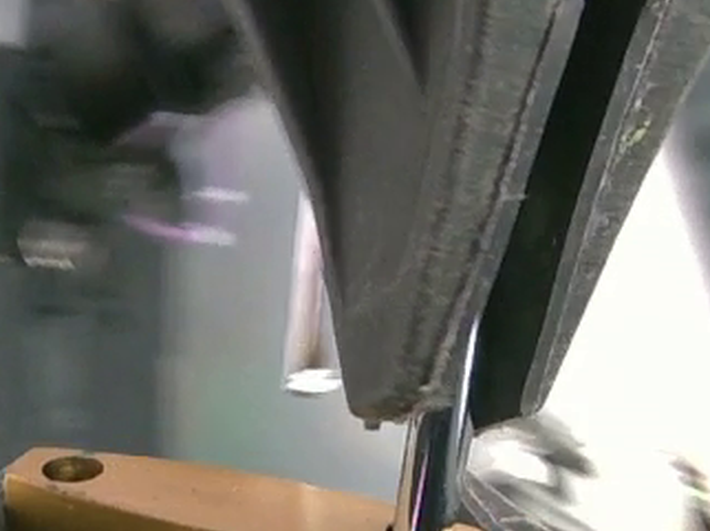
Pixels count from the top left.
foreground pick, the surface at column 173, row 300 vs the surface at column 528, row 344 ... surface at column 528, row 344
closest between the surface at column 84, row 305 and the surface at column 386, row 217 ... surface at column 386, row 217
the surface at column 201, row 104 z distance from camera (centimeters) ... 40
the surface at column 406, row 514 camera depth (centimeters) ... 10
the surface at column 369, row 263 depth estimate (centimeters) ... 10
